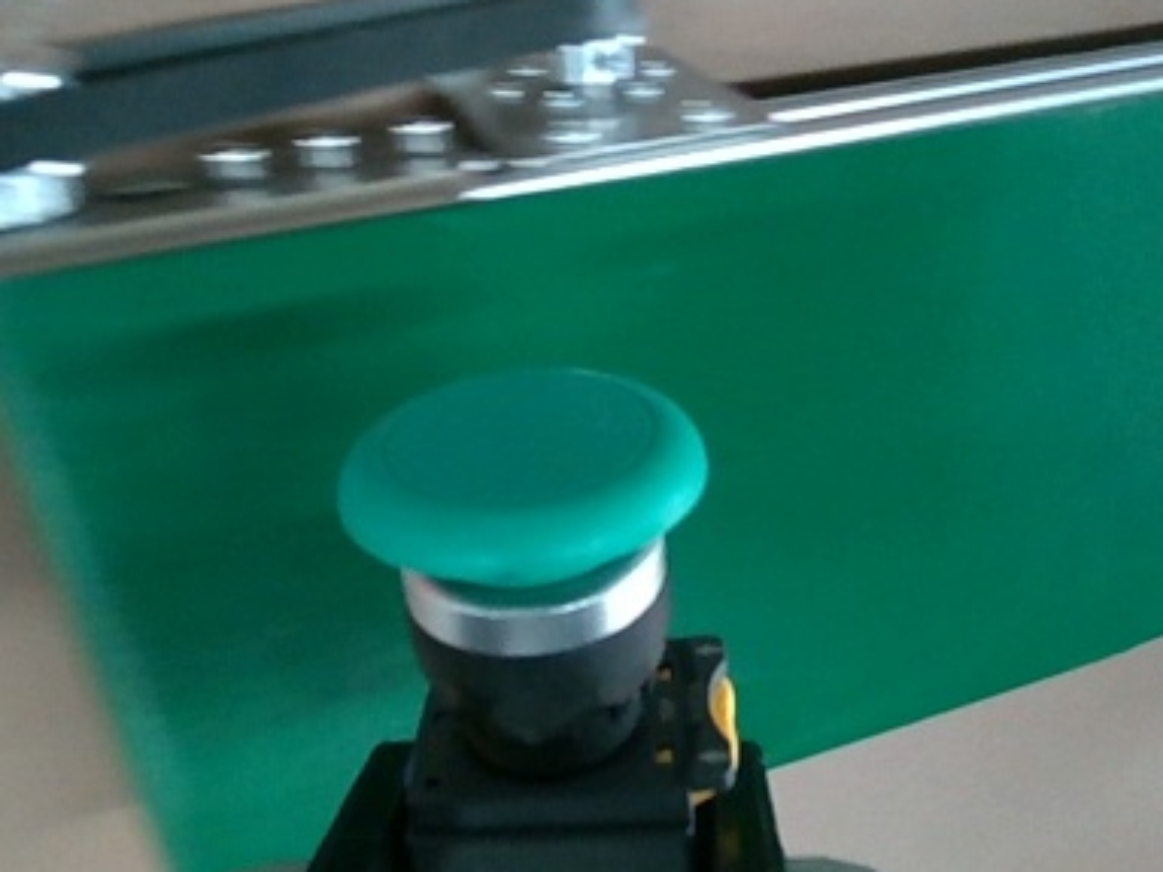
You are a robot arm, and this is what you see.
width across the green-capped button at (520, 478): 3.7 cm.
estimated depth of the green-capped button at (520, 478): 12.0 cm.
